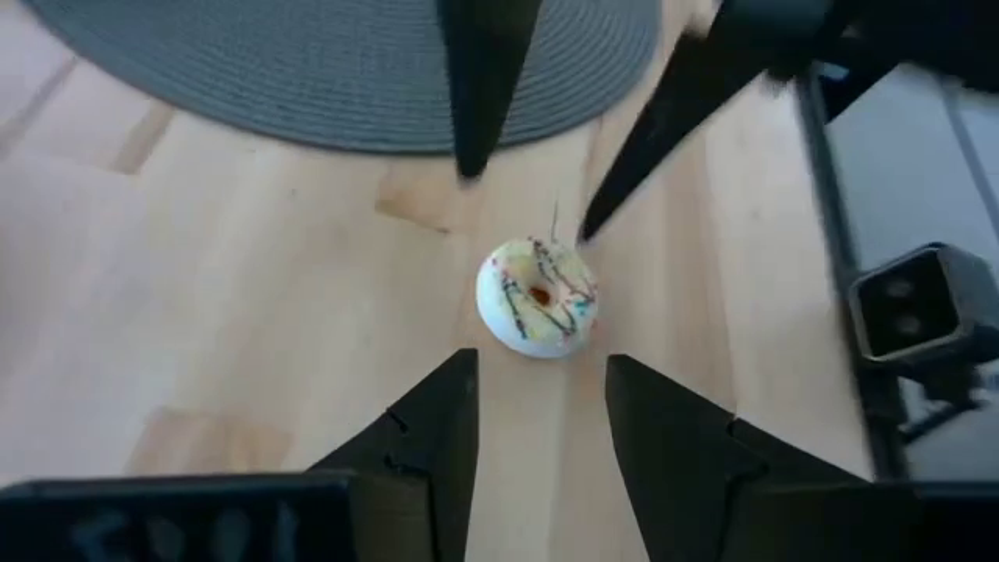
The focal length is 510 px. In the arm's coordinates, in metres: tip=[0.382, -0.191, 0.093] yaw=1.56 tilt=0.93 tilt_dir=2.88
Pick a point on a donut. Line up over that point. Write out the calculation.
Donut: at (536, 286)
Going straight down, the gripper lands at: (461, 455)
Offset right in the image ≈ 0.021 m
Offset up in the image ≈ 0.060 m
Image right, in the arm's axes = (cos(yaw), sin(yaw)) = (cos(1.56), sin(1.56)) = (0.011, 1.000)
Image up, in the arm's axes = (-sin(yaw), cos(yaw)) = (-1.000, 0.011)
Move = offset right × image right + offset up × image up = 0.021 × (0.011, 1.000) + 0.060 × (-1.000, 0.011) = (-0.060, 0.022) m
Target = tip + move = (0.382, -0.191) + (-0.060, 0.022) = (0.322, -0.169) m
Length of the move = √((-0.060)² + 0.022²) = 0.064 m
Already lined up (within 0.02 m)? 0.064 ≥ 0.02, so no
